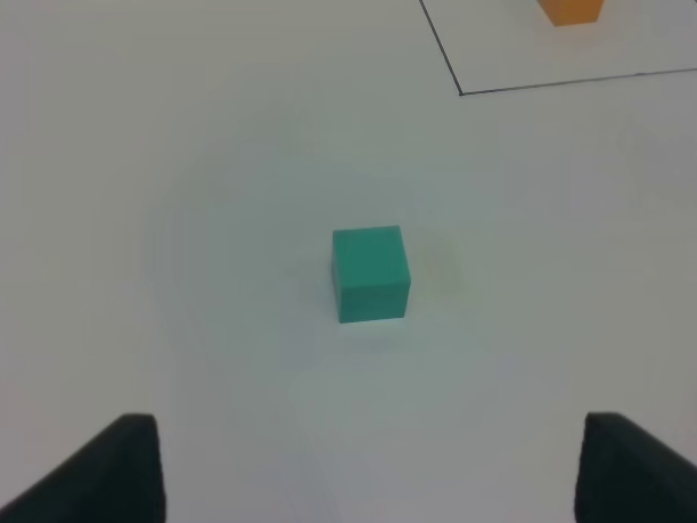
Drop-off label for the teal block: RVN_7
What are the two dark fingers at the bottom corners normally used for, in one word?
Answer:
Gripping
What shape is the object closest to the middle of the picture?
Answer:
A cube
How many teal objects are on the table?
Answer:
Just one
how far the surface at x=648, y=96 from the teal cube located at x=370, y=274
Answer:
12.2in.
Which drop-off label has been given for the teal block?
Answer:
The teal block's drop-off label is RVN_7.
